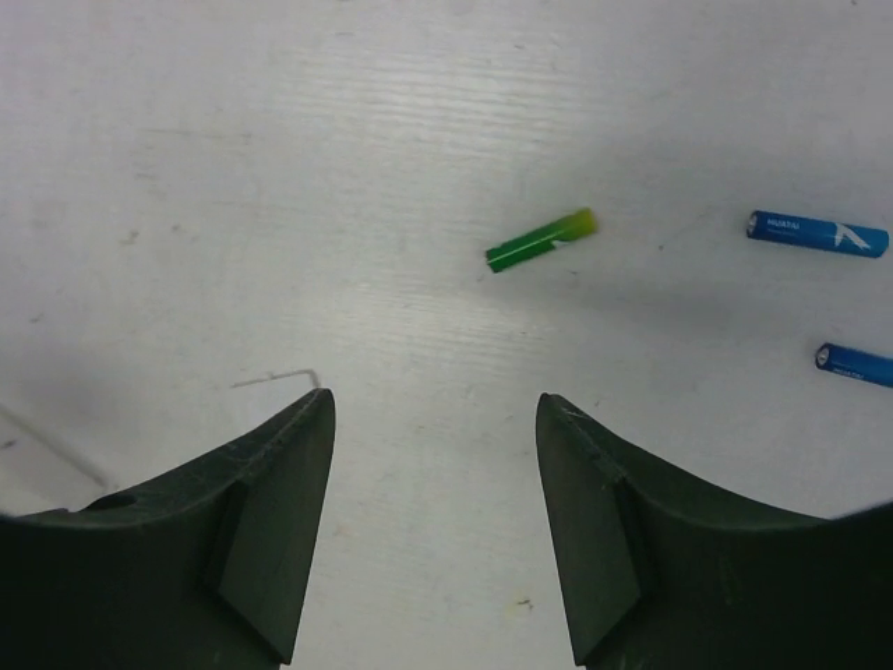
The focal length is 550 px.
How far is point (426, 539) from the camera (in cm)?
27.4
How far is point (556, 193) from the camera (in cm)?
21.1
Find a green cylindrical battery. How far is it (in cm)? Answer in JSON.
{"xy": [575, 226], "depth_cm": 20.5}
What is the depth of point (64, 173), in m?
0.255
